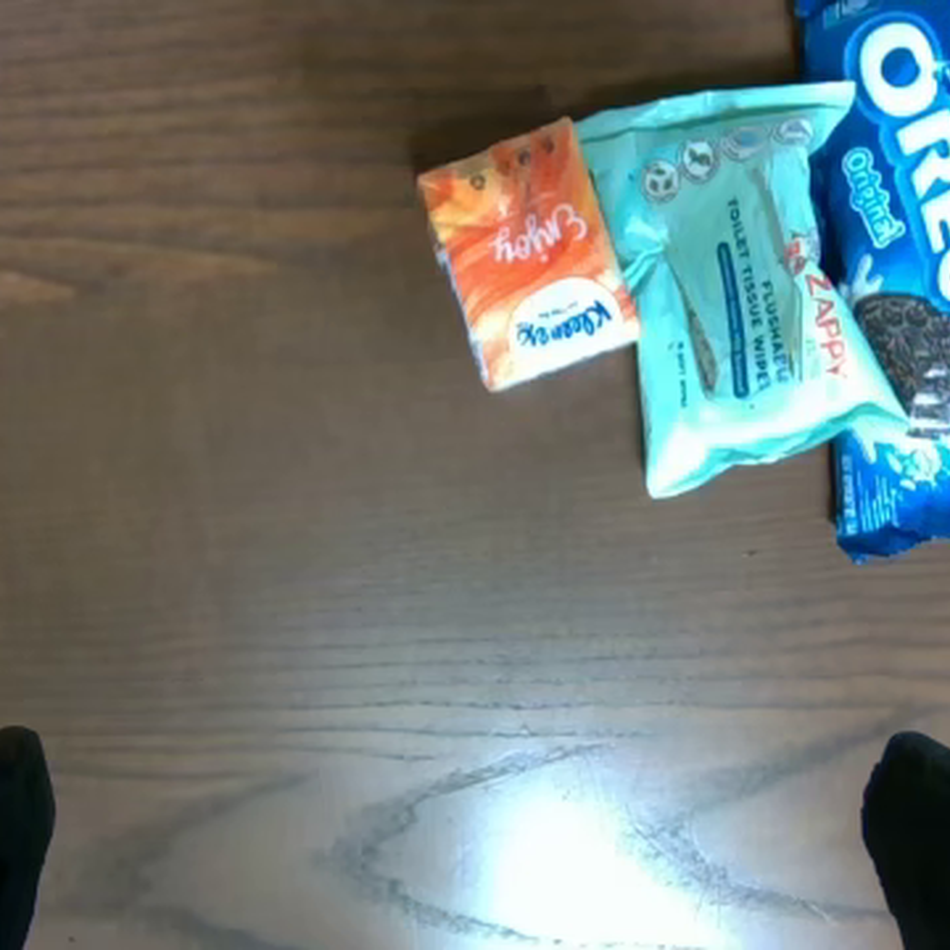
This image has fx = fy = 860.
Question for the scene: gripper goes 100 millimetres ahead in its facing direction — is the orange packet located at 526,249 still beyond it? Yep.
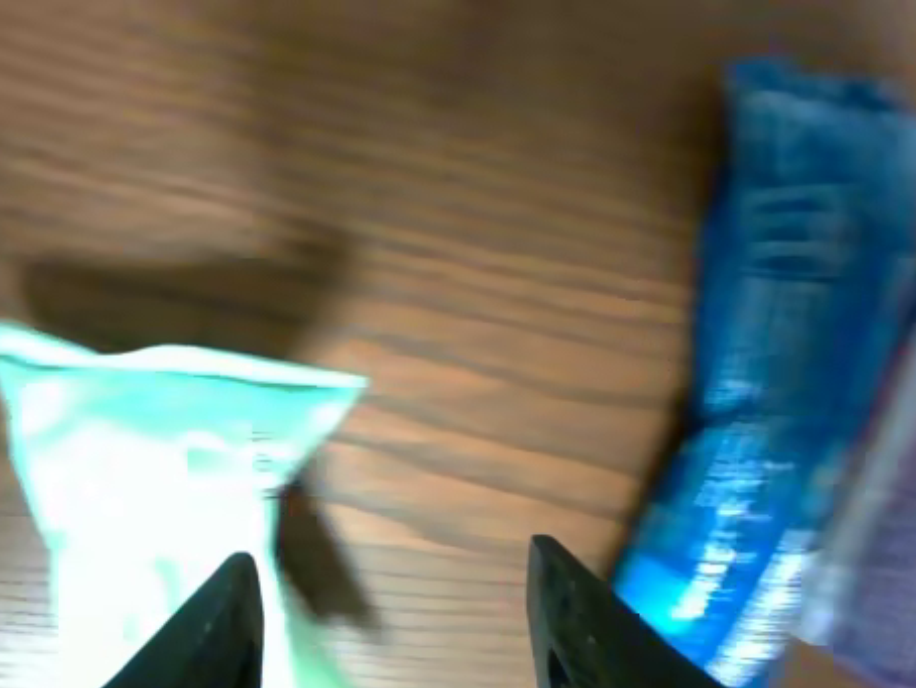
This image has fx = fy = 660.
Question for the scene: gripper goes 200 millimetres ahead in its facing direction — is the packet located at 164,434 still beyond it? Nope.
